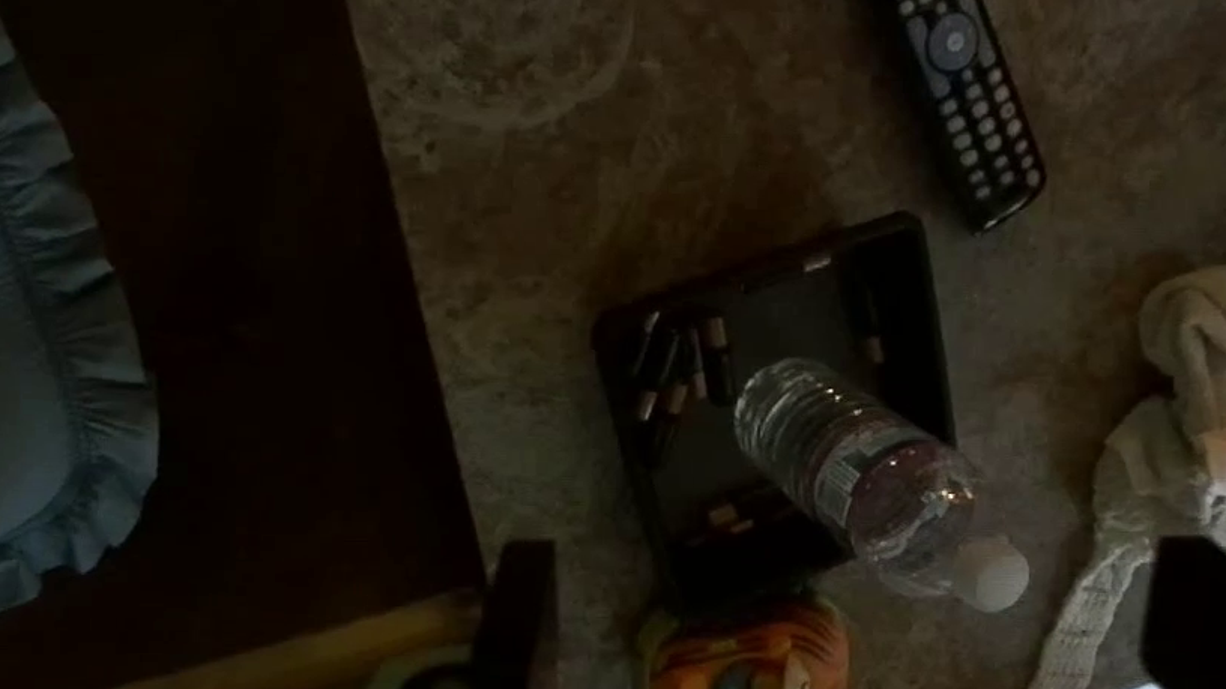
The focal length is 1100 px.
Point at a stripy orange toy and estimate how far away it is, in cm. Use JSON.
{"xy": [747, 676], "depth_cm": 57.8}
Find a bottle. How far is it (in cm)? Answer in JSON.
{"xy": [867, 473], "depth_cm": 46.3}
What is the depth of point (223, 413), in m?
1.000
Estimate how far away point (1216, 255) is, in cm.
64.3
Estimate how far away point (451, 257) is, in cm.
51.0
